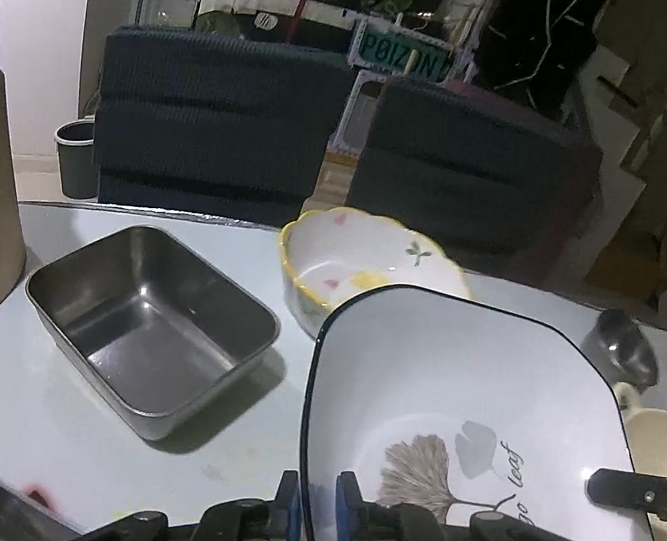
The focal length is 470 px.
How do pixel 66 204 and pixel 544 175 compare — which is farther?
pixel 544 175

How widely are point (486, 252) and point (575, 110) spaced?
4.328 feet

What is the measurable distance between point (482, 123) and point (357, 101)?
1133 millimetres

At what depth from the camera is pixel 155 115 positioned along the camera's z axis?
0.66 meters

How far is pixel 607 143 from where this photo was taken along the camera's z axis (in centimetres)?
183.4

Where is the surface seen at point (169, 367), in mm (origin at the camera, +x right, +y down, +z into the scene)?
(-98, 55, 262)

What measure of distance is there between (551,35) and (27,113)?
204.1 cm

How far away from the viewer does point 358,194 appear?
77.3 cm

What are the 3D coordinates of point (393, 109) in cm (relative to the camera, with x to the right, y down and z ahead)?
(9.1, -25.1, 68.5)

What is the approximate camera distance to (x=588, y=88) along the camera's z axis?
5.464 feet

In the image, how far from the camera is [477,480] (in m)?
0.18

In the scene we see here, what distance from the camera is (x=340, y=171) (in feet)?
6.31

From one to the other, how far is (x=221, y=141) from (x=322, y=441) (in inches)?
24.55

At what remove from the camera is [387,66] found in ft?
5.46

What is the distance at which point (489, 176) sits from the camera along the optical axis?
77.2 centimetres

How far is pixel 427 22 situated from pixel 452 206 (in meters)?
1.22

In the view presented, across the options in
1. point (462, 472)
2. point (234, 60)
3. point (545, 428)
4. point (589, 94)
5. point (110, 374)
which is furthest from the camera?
point (589, 94)

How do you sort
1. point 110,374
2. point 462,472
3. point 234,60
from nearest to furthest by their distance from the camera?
point 462,472 < point 110,374 < point 234,60

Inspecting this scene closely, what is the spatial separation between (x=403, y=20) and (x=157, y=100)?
132.3cm

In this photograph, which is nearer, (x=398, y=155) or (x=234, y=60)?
(x=234, y=60)

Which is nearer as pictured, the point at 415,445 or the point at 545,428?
the point at 415,445

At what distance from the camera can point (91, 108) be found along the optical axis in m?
1.69

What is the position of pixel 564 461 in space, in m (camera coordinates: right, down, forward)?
(0.118, 0.090, 0.201)
